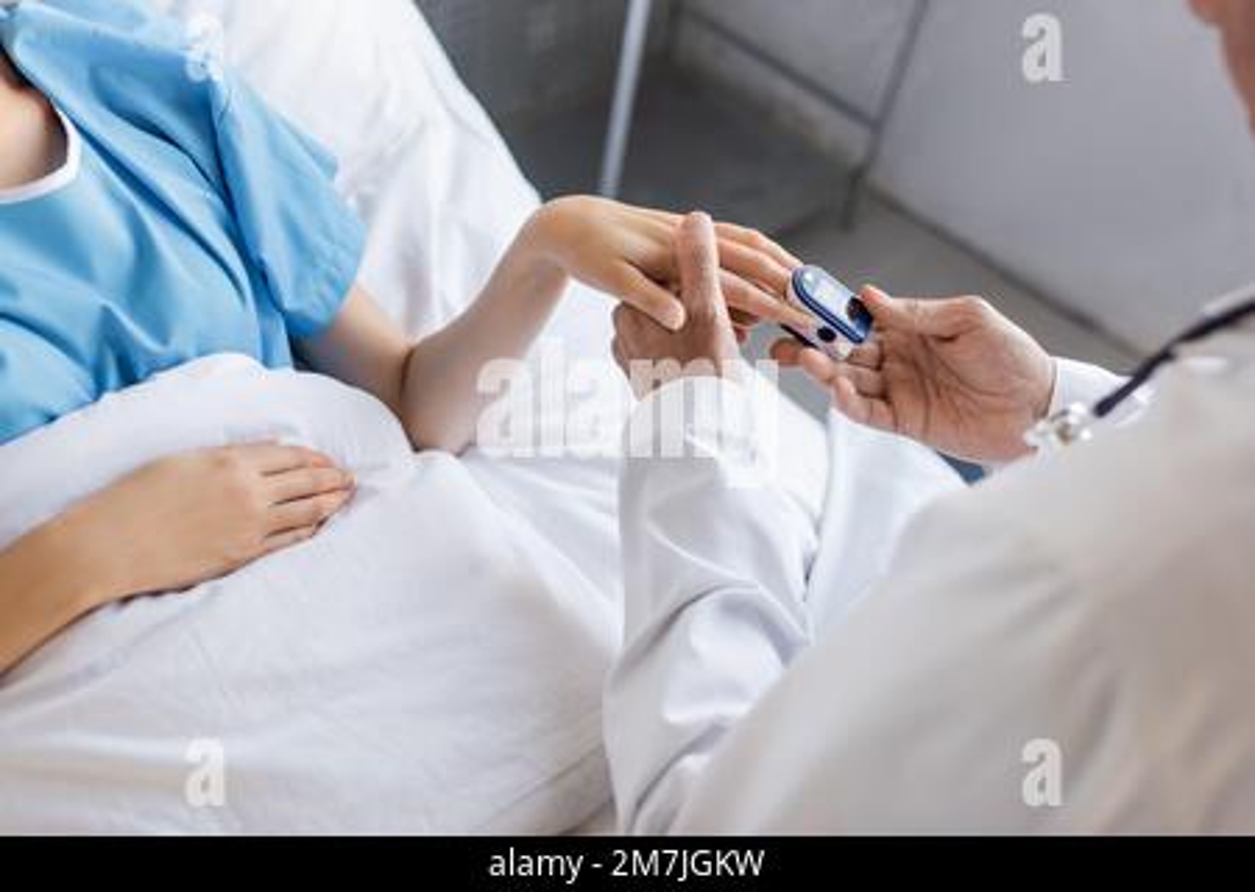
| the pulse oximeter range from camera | 979 millimetres |
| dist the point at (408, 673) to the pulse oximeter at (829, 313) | 309 millimetres |
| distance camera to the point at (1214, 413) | 643 millimetres |
